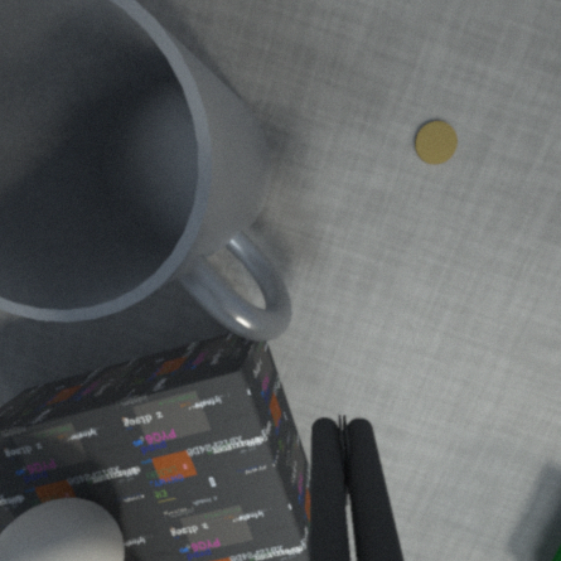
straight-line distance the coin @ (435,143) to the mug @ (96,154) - 5.8 in
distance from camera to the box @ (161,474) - 7.0 in
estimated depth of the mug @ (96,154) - 7.7 in
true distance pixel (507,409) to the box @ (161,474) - 6.6 in
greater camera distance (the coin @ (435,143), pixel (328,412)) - pixel (328,412)
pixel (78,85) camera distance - 6.3 in
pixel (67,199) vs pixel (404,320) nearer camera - pixel (67,199)
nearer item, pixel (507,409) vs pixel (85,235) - pixel (85,235)
